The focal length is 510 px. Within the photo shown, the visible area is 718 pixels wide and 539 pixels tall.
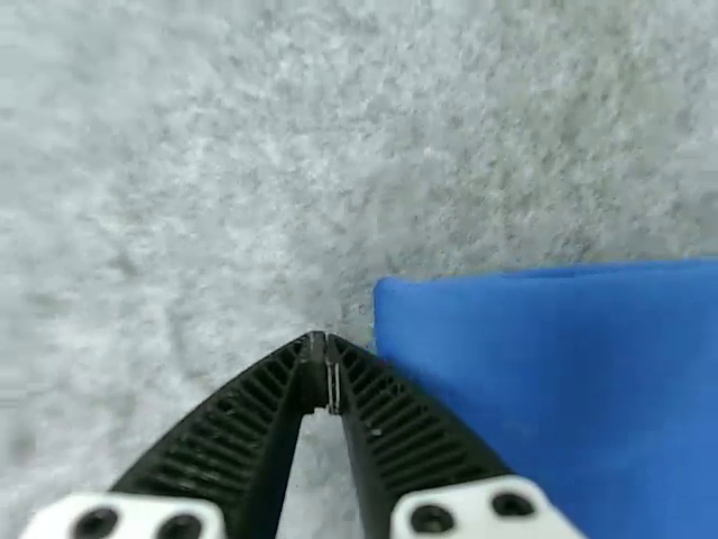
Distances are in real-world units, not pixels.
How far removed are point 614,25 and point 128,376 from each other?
0.147 meters

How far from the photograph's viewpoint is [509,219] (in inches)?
5.09

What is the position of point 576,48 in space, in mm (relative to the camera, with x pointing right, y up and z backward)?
(54, 51, -121)

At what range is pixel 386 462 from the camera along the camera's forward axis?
8.7 cm

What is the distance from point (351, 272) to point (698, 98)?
0.095 meters

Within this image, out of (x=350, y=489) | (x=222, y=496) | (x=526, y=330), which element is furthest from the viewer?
(x=350, y=489)

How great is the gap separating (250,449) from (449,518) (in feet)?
0.117

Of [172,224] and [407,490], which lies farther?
[172,224]

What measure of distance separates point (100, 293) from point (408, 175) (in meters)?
0.082

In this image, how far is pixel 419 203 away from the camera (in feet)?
0.421

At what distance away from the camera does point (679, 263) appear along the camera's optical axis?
0.118 m

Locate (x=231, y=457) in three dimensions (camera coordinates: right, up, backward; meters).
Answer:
(-0.020, -0.033, -0.088)

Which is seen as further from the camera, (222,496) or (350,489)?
(350,489)

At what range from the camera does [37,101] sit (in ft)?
0.383

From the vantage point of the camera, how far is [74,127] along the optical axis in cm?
11.8

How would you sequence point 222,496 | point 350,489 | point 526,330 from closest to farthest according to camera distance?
1. point 222,496
2. point 526,330
3. point 350,489

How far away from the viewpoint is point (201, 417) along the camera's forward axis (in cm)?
9.7

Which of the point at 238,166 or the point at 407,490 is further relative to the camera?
the point at 238,166

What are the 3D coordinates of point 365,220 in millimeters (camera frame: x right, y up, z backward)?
(5, 11, -128)

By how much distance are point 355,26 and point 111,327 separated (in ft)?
0.309

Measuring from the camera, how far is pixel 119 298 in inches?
5.05

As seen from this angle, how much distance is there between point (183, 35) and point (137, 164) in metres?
0.031

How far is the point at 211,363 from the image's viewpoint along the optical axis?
0.133m
